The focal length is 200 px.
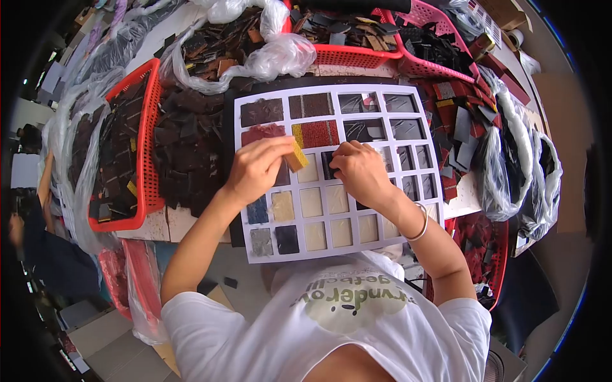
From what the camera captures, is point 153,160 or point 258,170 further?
point 153,160

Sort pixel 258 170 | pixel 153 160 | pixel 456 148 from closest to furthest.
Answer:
1. pixel 258 170
2. pixel 153 160
3. pixel 456 148

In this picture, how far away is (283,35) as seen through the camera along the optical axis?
0.301 m

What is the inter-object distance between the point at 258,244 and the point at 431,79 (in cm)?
60.4

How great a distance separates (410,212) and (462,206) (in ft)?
1.046

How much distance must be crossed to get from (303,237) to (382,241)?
0.504 ft

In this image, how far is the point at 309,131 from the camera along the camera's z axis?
0.362m

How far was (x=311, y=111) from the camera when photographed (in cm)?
36.5

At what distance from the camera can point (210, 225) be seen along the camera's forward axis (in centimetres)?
28.2

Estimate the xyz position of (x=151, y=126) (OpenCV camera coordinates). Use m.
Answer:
(-0.368, -0.162, 0.352)

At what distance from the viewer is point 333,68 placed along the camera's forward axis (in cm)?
43.3

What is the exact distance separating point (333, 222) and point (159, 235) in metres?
0.470

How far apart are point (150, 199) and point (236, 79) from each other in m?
0.336

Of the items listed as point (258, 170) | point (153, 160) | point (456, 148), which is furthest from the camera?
point (456, 148)

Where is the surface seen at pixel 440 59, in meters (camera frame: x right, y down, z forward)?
(0.355, -0.343, 0.317)

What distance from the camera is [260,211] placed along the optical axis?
35.8 cm

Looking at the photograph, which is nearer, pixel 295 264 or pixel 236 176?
pixel 236 176

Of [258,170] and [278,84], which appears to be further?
[278,84]

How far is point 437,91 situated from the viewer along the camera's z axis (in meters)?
0.366

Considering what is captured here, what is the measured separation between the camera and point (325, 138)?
1.183 ft

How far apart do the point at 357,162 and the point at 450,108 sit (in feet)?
1.171

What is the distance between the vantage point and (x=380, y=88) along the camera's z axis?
1.195 ft

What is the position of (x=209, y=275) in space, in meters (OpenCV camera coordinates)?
(-0.656, 0.591, 1.189)
